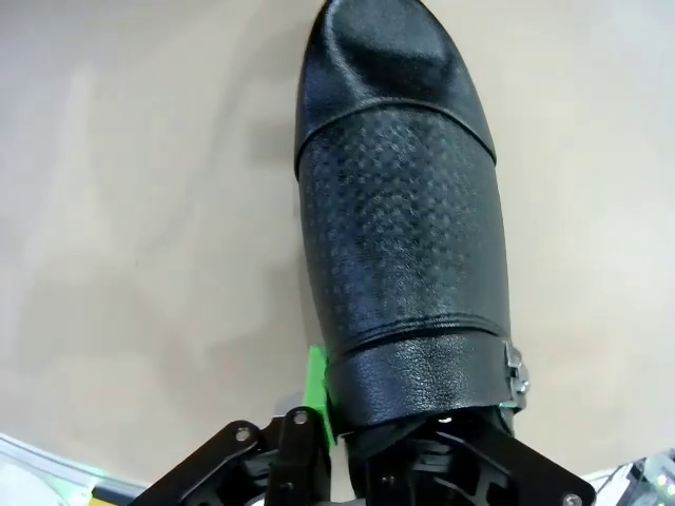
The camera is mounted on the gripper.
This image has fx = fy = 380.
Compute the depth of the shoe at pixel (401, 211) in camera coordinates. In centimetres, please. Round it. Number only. 11
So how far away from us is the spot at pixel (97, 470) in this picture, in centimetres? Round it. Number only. 19
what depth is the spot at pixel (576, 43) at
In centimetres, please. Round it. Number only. 16
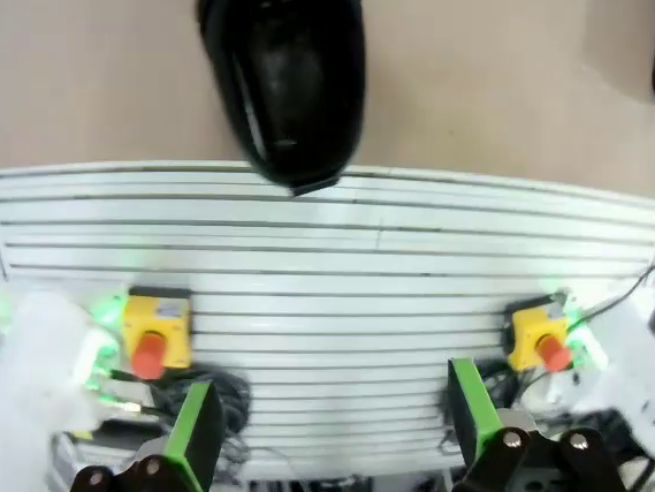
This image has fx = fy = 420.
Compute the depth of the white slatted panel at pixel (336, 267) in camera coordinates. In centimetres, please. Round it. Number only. 48
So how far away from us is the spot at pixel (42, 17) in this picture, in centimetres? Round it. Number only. 21
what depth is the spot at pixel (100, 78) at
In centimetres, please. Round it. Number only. 24
